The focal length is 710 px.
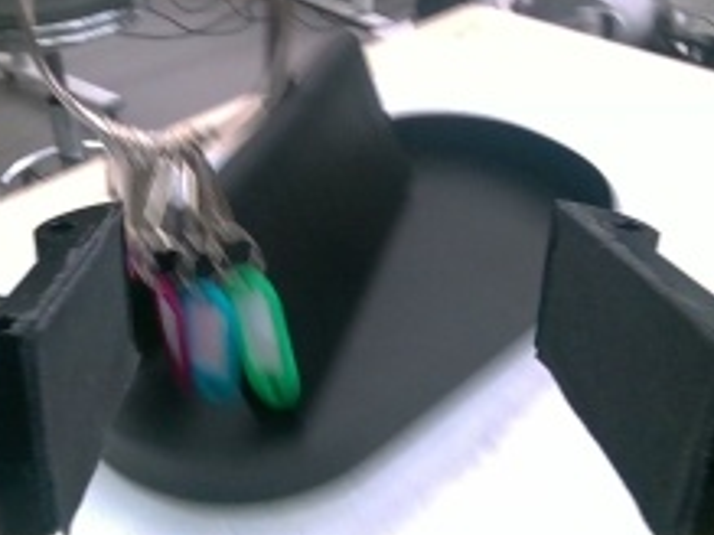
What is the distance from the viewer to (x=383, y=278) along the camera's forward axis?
14.07 inches

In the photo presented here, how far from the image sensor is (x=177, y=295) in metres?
0.243

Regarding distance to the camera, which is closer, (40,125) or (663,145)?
(663,145)

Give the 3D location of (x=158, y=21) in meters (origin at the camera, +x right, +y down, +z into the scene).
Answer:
(-0.655, -0.810, 2.241)

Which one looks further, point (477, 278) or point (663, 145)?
point (663, 145)

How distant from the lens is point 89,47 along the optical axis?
2050mm

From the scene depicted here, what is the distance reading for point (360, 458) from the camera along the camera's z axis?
26.4cm

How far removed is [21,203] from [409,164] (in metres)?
0.234

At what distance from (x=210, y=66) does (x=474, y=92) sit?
5.231 ft

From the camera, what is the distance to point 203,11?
7.628 ft

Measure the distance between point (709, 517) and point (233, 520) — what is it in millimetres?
198

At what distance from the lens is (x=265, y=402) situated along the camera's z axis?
280 mm

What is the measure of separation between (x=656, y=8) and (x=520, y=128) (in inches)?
66.89

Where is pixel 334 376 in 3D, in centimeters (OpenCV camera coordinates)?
(-1.1, 4.6, 30.5)

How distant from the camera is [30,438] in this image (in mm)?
71

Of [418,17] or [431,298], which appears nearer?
[431,298]

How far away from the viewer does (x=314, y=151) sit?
1.021 feet

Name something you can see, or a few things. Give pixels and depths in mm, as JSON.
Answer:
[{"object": "coloured tags", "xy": [226, 334], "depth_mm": 248}]
